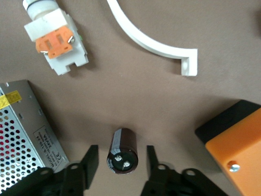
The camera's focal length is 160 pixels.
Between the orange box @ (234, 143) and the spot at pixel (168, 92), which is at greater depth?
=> The spot at pixel (168, 92)
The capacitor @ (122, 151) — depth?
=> 14.3 centimetres
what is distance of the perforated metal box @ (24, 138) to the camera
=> 14.9 centimetres
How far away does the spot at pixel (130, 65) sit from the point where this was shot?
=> 17.2 centimetres
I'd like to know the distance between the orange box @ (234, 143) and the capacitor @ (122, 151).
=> 10.1 centimetres
